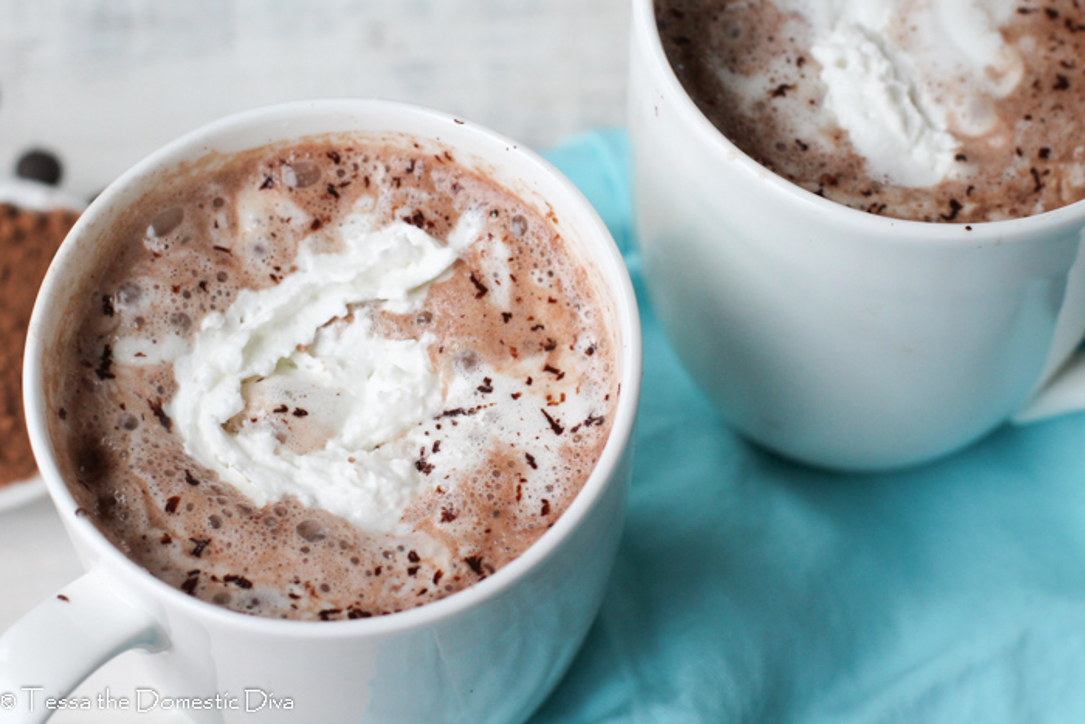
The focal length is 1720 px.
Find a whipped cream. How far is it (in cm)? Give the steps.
Location: (320, 372)
Edge pixels: (254, 499), (397, 224)
Apparent size = sqrt((397 - 254)**2 + (499 - 224)**2) = 310 px
Real size ~ 4.6 cm
Distance = focal length * real size / apparent size = 1720 * 4.6 / 310 = 25.5 cm
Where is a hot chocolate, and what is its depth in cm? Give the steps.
Location: (332, 377)
Edge pixels: (53, 410), (611, 349)
Apparent size = sqrt((611 - 53)**2 + (410 - 349)**2) = 561 px
Real size ~ 8.3 cm
Distance = focal length * real size / apparent size = 1720 * 8.3 / 561 = 25.4 cm
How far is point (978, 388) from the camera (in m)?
0.28
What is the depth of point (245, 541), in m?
0.24
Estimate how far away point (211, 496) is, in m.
0.24
